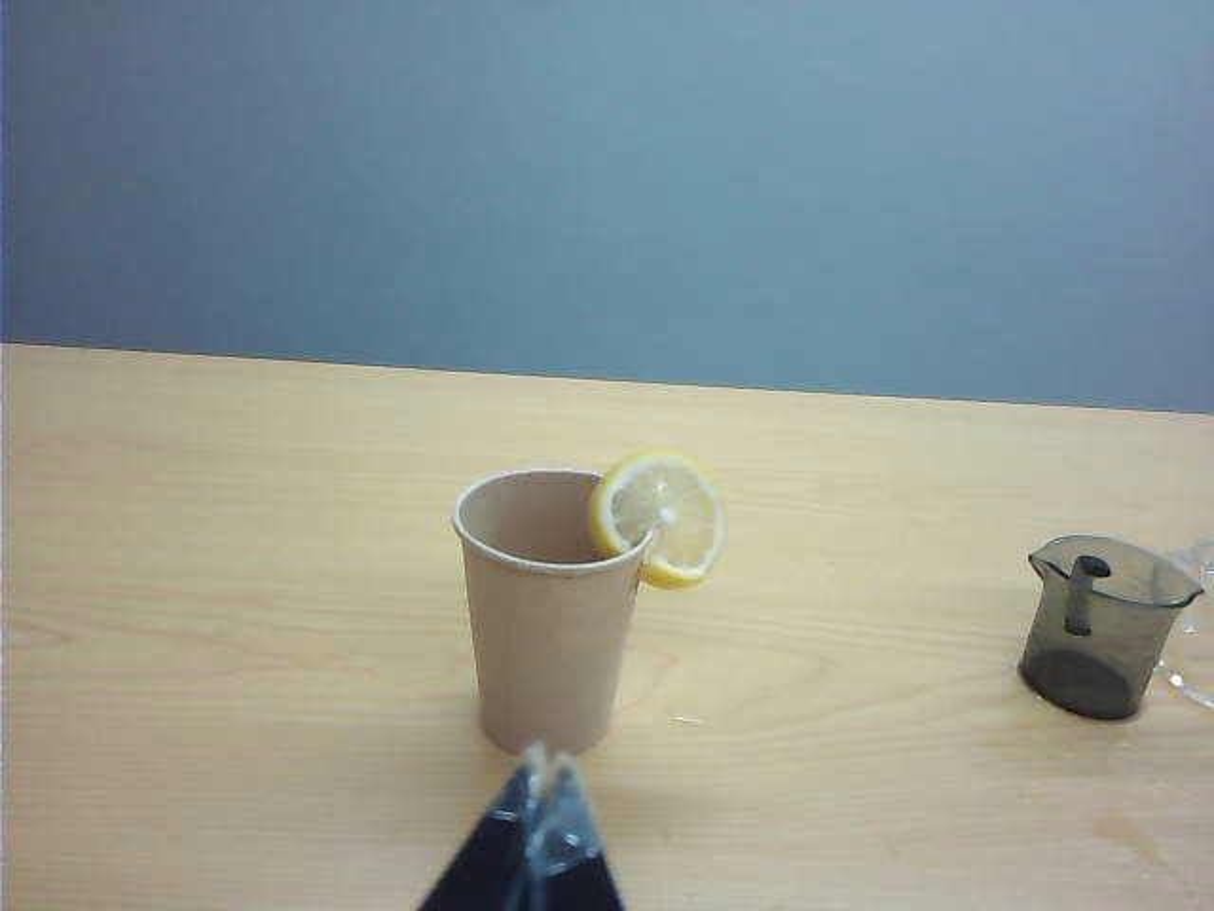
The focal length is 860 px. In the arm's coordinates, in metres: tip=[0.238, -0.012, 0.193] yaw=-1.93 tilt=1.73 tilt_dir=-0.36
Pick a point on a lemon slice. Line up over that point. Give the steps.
Lemon slice: pixel (657, 520)
Spot straight below the gripper: below the image
Gap right in the image ≈ 0.022 m
Gap up in the image ≈ 0.211 m
Image right, in the arm's axes = (cos(yaw), sin(yaw)) = (cos(-1.93), sin(-1.93)) = (-0.352, -0.936)
Image up, in the arm's axes = (-sin(yaw), cos(yaw)) = (0.936, -0.352)
Move = gap right × image right + gap up × image up = 0.022 × (-0.352, -0.936) + 0.211 × (0.936, -0.352) = (0.190, -0.095) m
Target = tip + move = (0.238, -0.012) + (0.190, -0.095) = (0.428, -0.107) m
Length of the move = √(0.190² + (-0.095)²) = 0.212 m
Lined up already (within 0.02 m)? 0.212 ≥ 0.02, so no
